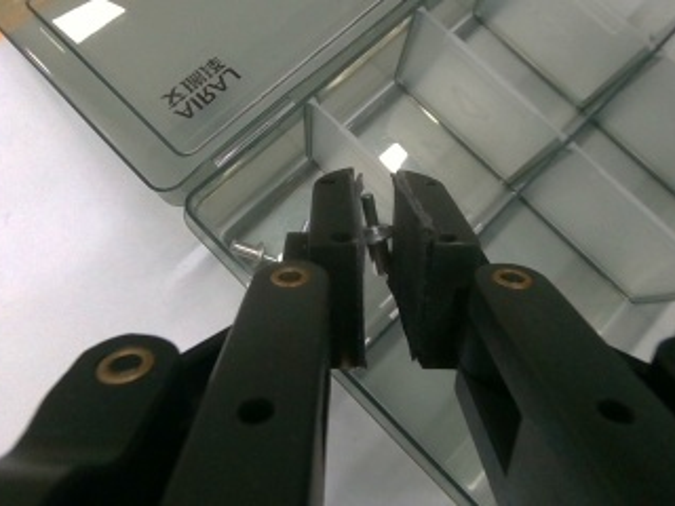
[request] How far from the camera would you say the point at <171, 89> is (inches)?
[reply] 6.3 inches.
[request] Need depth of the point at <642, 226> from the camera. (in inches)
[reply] 5.5 inches.
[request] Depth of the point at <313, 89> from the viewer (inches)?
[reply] 6.2 inches.
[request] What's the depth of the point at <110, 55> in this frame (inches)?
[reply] 6.5 inches.
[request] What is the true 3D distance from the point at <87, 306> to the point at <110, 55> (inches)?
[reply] 3.5 inches.
